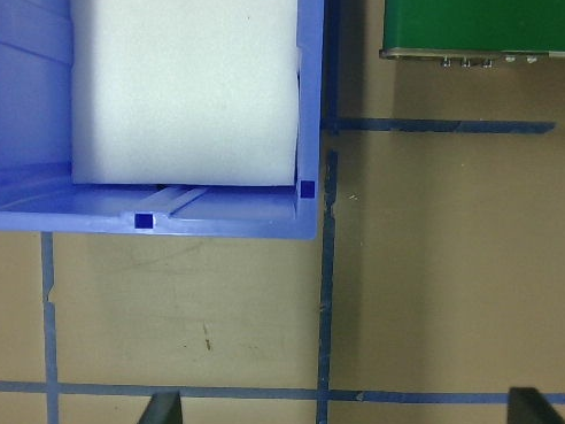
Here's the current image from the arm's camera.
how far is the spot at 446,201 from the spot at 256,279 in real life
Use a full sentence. The estimated distance from the spot at 446,201 to the spot at 256,279 is 17.2cm.
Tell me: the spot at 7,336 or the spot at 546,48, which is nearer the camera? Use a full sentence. Of the spot at 7,336 and the spot at 546,48, nearest the camera position is the spot at 546,48.
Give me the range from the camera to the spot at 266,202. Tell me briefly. The spot at 266,202 sits 36.9cm from the camera.
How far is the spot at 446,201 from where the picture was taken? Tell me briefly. The spot at 446,201 is at a depth of 43.8cm.
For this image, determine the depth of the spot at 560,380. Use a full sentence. The picture puts the spot at 560,380 at a depth of 45.5cm.
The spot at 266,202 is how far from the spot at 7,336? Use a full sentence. The straight-line distance between the spot at 7,336 and the spot at 266,202 is 27.7cm.
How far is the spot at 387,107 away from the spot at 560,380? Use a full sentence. The Euclidean distance from the spot at 387,107 to the spot at 560,380 measures 28.2cm.
